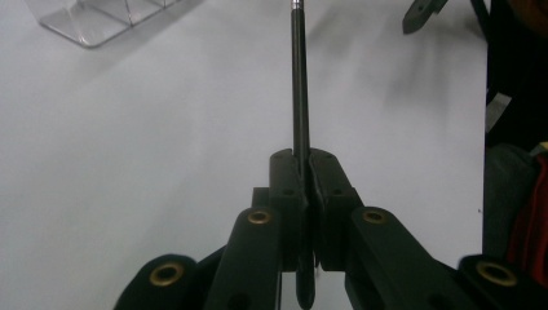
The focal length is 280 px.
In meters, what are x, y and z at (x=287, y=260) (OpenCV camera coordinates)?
(0.004, 0.029, 0.078)

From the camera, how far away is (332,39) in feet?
0.922

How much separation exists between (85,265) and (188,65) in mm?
156

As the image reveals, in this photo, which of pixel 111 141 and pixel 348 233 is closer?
pixel 348 233

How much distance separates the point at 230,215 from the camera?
0.159 metres

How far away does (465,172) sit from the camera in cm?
20.6

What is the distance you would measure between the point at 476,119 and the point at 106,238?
290 millimetres

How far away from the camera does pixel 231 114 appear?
20.2 cm

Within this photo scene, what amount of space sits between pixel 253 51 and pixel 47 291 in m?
0.215

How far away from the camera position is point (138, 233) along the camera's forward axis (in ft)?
0.474

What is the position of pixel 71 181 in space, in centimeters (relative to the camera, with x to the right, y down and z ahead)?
(-11.2, 1.5, 15.4)

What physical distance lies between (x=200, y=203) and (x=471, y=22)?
40.3 centimetres

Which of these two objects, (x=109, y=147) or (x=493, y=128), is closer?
(x=109, y=147)

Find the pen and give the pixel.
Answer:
(297, 78)

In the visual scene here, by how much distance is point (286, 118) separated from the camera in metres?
0.208

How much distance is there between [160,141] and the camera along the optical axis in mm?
179

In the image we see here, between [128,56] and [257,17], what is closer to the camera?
[128,56]

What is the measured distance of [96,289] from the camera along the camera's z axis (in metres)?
0.127
